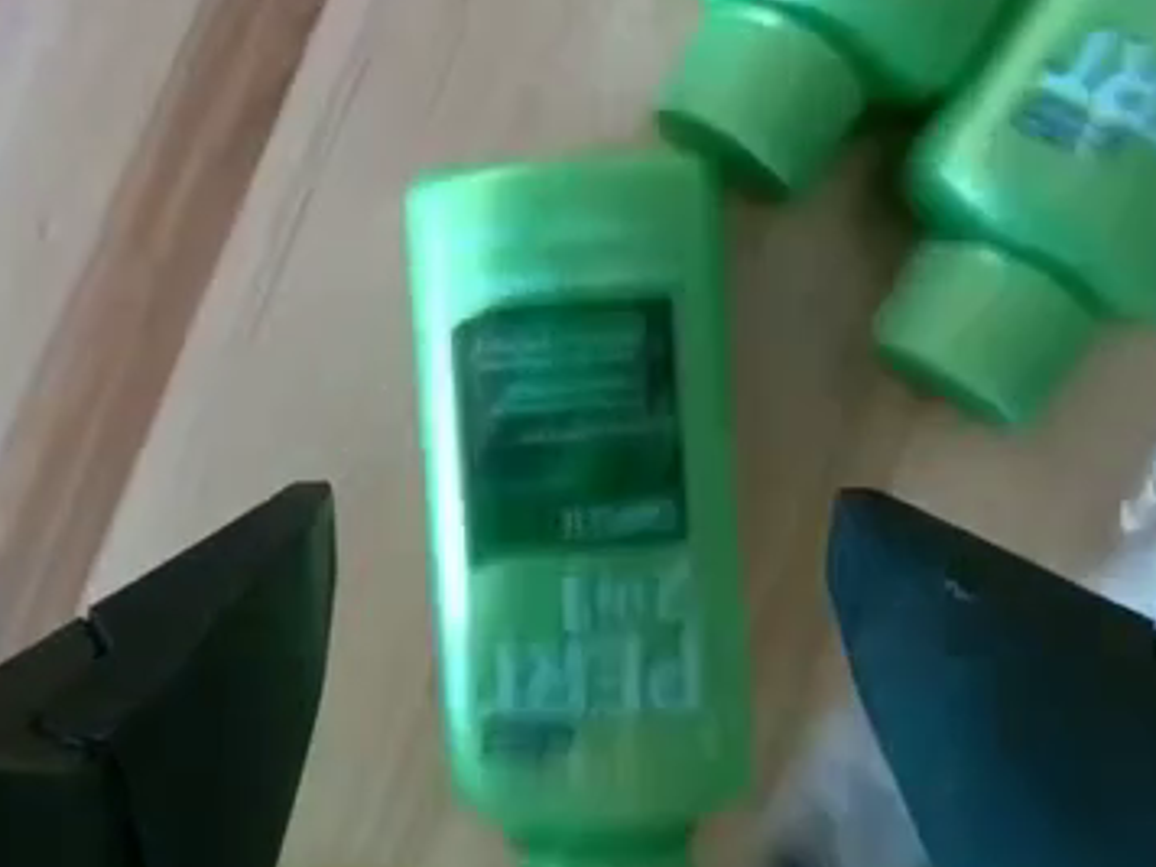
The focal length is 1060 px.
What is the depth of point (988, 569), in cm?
8.4
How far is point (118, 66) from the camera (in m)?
0.149
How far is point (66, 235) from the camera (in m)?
0.150
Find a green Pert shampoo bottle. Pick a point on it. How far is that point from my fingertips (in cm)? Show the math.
Where the fingertips would meet: at (581, 549), depth ≈ 11.0 cm
Green Pert shampoo bottle: at (566, 248), depth ≈ 12.6 cm
Forward = object depth − fingertip depth = 12.6 − 11.0 = 1.6 cm
Right of the fingertips ≈ 0.0 cm
Down from the fingertips ≈ -3.3 cm
Total distance = √(forward² + right² + down²) = √(1.6² + 0.0² + (-3.3)²) = 3.7 cm
